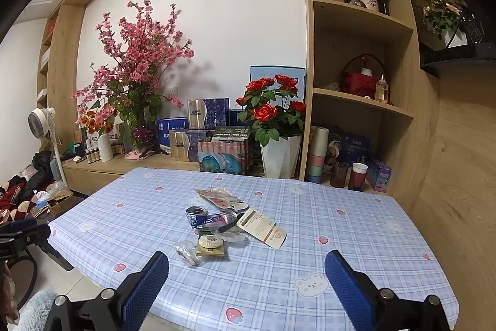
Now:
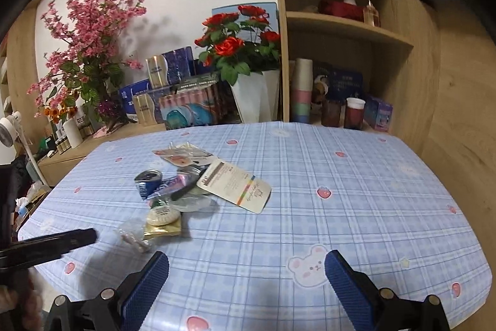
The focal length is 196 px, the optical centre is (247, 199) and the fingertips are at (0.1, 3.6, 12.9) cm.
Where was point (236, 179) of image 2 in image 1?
[263, 224]
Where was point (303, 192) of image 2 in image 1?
[308, 238]
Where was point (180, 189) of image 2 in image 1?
[224, 226]
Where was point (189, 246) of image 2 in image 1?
[229, 264]
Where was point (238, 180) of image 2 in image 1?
[265, 225]
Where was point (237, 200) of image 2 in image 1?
[263, 239]
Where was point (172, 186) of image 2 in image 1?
[216, 222]
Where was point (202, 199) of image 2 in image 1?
[238, 234]
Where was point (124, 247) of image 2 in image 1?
[176, 259]
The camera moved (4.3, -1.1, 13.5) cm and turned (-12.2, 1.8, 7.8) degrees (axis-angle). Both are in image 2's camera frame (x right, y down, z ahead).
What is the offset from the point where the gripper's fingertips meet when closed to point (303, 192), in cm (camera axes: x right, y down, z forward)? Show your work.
In image 1: (308, 238)
Lens distortion: small
Corrected for the turn = (308, 238) rotated by (12.2, -1.8, -7.8) degrees = (302, 188)
Shift in y = 188 − 192 = -4 px, too small to triangulate
Depth by eye ≈ 31.8 cm
Right of the camera ≈ 9.3 cm
Down from the camera ≈ -1.1 cm
From the fingertips = (right, down, depth) − fingertips = (9.3, -1.1, 31.8) − (0.1, 3.6, 12.9) = (9.2, -4.7, 18.9) cm
Would the fingertips close on that exact spot? no
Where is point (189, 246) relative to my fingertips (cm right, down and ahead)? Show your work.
In image 1: (229, 264)
Lens distortion: small
Corrected for the turn = (229, 264) rotated by (12.2, -1.8, -7.8) degrees = (230, 222)
Shift in x = 230 − 189 = 41 px
Pixels from centre = 230 − 247 = -17 px
Depth = (focal length × move right − pixels from centre × move ahead) ÷ shift = (196 × 4.3 − (-17) × 13.5) ÷ 41 = (842.8 − (-229.5)) ÷ 41 = 1072.3 ÷ 41 = 26.2 cm
Right of the camera ≈ -8.1 cm
Down from the camera ≈ 6.6 cm
From the fingertips = (right, down, depth) − fingertips = (-8.1, 6.6, 26.2) − (0.1, 3.6, 12.9) = (-8.2, 3.0, 13.3) cm
Would the fingertips close on that exact spot? no
